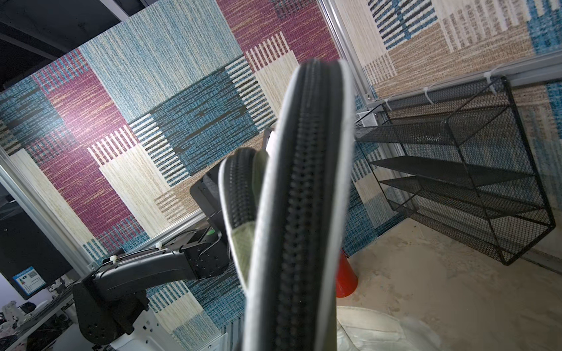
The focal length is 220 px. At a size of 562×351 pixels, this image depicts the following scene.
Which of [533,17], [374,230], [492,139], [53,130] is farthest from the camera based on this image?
[374,230]

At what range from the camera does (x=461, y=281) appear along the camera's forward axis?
51.7 centimetres

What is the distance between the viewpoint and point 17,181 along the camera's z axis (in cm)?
62.9

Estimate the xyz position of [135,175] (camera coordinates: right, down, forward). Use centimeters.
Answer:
(-44.8, 0.2, 67.9)

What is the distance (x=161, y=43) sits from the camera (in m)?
0.639

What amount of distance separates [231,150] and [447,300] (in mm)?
664

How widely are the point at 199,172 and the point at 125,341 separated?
429 millimetres

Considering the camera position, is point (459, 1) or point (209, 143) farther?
point (209, 143)

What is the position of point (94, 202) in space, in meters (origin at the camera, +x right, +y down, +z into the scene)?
(-0.568, 0.076, 0.671)

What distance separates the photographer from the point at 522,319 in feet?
1.322

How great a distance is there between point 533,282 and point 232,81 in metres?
0.832

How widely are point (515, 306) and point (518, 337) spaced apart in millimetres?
60

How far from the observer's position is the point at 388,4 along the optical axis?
1.712 ft

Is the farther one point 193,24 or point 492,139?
point 193,24

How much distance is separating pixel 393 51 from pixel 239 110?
1.470ft

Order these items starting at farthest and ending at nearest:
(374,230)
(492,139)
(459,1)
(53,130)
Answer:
(374,230) → (53,130) → (492,139) → (459,1)

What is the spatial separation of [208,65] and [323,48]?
0.364 metres

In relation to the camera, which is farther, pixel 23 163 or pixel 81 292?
pixel 23 163

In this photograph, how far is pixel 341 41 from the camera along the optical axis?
712mm

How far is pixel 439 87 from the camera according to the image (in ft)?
1.551

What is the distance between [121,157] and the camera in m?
0.664

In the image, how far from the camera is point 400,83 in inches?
23.96

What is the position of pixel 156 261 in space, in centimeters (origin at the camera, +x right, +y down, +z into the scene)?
(-19.6, 12.6, 34.7)
